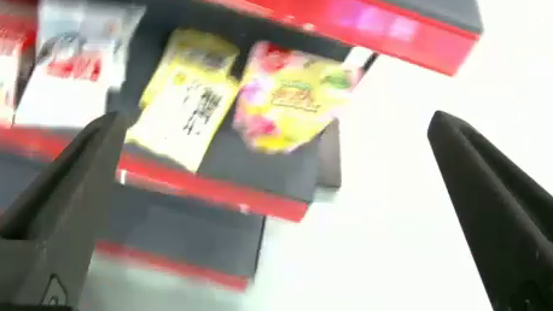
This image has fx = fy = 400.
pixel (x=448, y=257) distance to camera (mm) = 1392
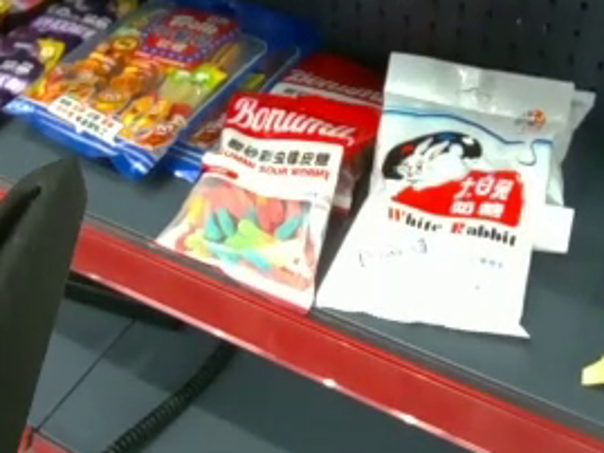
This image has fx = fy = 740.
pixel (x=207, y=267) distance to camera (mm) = 526
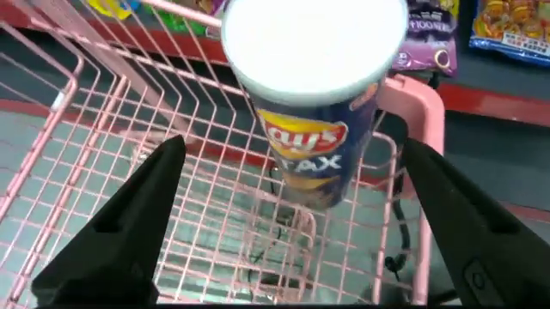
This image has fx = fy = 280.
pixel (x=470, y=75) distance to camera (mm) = 443
